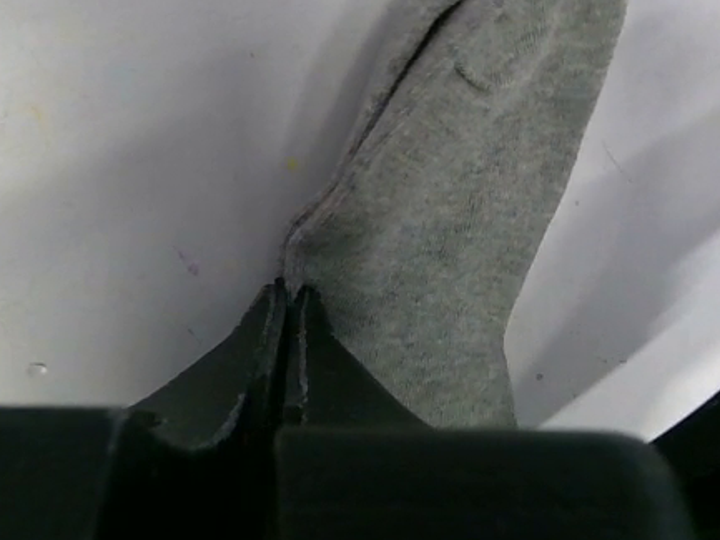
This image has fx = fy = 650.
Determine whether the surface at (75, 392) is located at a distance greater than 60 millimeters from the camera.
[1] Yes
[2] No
1
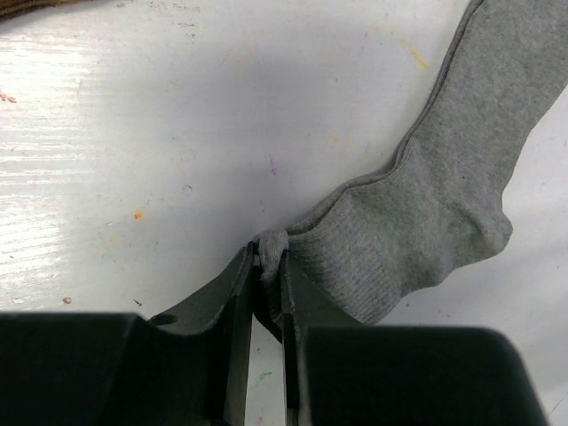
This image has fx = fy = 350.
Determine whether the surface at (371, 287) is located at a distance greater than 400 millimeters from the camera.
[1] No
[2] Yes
1
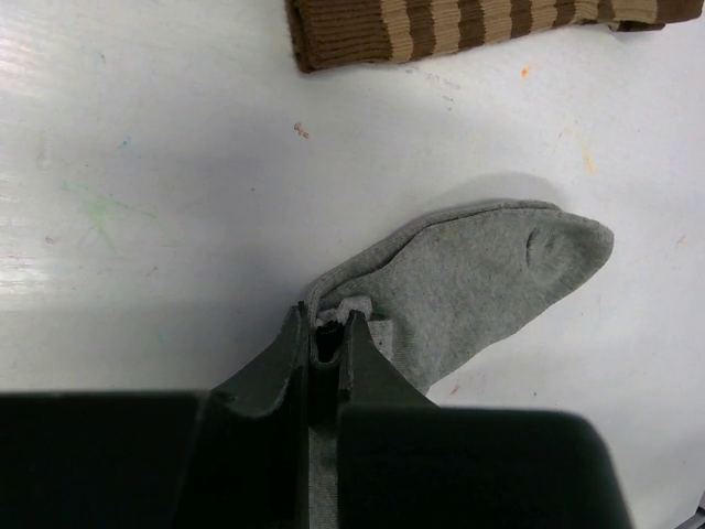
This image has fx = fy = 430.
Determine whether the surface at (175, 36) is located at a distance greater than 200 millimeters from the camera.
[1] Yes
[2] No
2
